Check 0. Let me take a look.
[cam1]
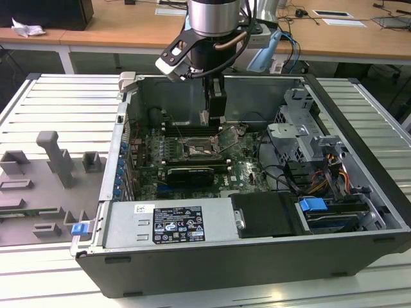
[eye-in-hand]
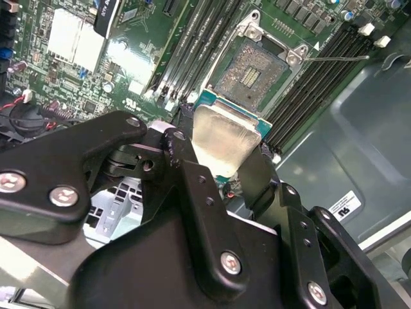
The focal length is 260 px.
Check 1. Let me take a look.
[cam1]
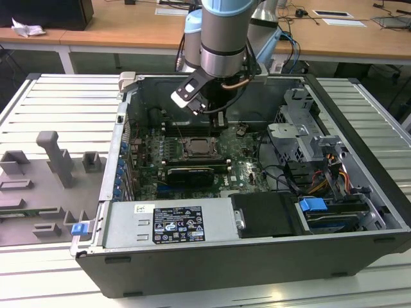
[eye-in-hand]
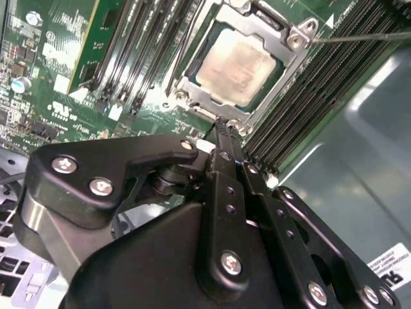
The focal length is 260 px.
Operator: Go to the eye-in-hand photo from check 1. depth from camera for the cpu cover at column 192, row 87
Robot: It's roughly 17.3 cm from the lens.
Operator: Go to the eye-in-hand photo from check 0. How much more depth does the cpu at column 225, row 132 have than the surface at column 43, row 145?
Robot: Close to 7.5 cm.
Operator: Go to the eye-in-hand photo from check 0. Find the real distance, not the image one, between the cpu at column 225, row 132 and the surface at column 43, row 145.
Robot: Roughly 9.4 cm.
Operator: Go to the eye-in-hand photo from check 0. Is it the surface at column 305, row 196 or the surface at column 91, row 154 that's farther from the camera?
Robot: I think the surface at column 305, row 196.
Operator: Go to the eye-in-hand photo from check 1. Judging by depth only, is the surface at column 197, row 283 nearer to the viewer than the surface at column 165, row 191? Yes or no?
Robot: Yes.
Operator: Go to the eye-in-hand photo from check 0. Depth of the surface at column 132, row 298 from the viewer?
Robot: Estimated at 5.1 cm.
